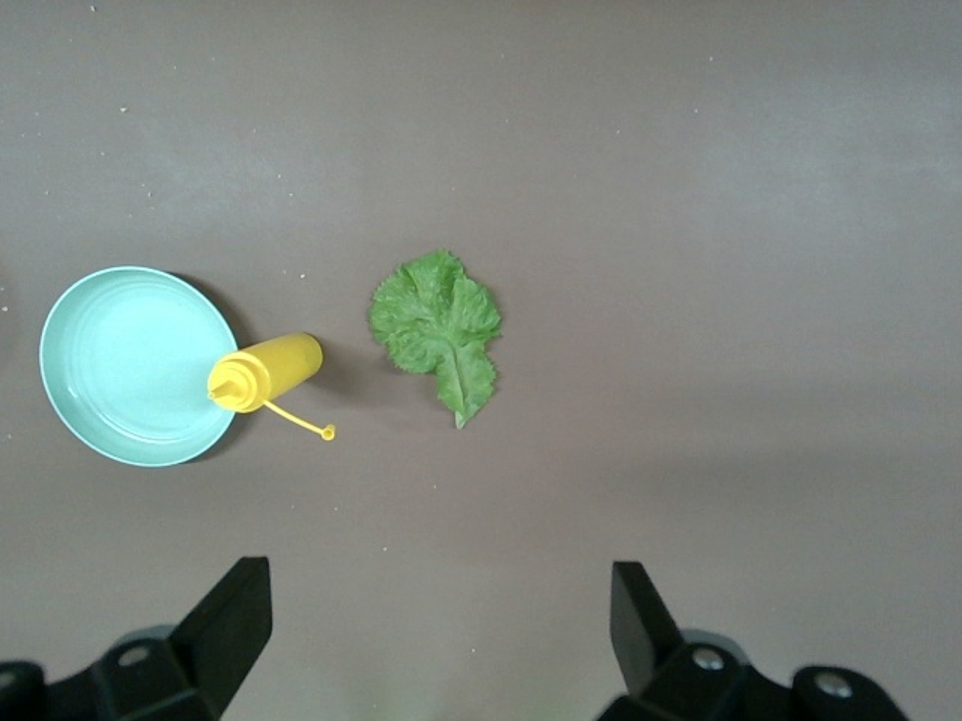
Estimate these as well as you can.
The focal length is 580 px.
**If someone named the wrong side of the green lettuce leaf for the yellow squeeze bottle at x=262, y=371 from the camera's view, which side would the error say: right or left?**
right

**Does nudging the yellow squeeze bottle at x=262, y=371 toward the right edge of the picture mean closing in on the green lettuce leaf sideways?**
yes

